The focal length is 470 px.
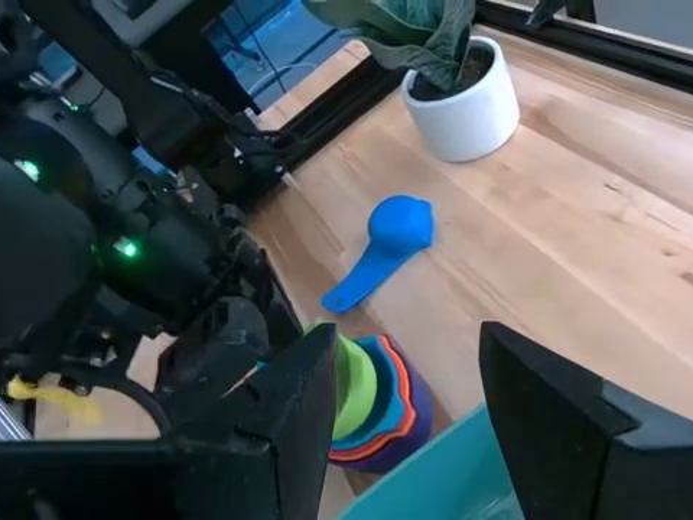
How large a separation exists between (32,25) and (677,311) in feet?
1.258

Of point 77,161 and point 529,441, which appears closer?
point 529,441

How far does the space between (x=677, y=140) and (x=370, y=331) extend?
29.5 centimetres

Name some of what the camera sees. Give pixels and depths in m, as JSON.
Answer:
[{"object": "plant", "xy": [467, 100], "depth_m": 0.410}, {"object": "blue cup", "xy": [383, 247], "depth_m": 0.432}]

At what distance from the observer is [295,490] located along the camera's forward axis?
0.223 ft

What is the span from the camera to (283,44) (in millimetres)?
3288

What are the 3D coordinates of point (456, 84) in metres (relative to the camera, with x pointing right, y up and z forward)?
(0.104, 0.164, 0.433)

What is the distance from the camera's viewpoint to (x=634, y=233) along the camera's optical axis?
13.24 inches

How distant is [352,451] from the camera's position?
283 millimetres

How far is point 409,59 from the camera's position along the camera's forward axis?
1.273 ft

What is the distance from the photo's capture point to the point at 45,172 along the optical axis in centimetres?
16.8

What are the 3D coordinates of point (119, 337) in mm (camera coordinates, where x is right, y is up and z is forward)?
(-116, -39, 244)

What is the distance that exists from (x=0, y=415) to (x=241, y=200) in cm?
36.9

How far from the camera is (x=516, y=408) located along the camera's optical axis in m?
0.084

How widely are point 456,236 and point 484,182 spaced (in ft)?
0.208

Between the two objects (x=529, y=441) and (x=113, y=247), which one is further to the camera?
(x=113, y=247)

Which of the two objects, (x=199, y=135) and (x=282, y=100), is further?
(x=282, y=100)

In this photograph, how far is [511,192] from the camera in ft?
1.356
